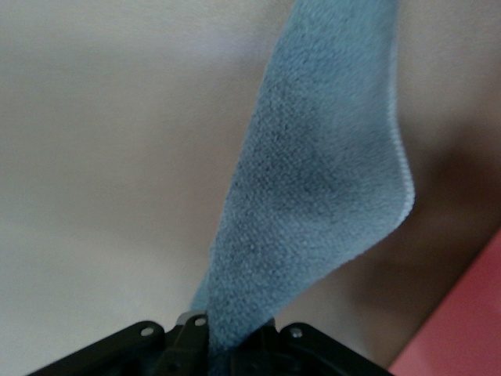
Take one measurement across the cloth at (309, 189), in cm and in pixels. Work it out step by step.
Physical span ≈ 10.9 cm
Endpoints: (236, 166), (403, 219)
Span in the image = √((403 − 236)² + (219 − 166)²) = 175 px
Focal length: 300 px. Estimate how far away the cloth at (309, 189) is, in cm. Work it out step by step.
Distance = focal length × physical span ÷ span in the image = 300 × 10.9 ÷ 175 = 18.7 cm
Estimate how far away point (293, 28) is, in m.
0.15
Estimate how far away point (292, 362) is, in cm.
10.6
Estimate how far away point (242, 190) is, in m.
0.21
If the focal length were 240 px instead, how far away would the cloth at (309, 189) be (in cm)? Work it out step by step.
Distance = focal length × physical span ÷ span in the image = 240 × 10.9 ÷ 175 = 14.9 cm
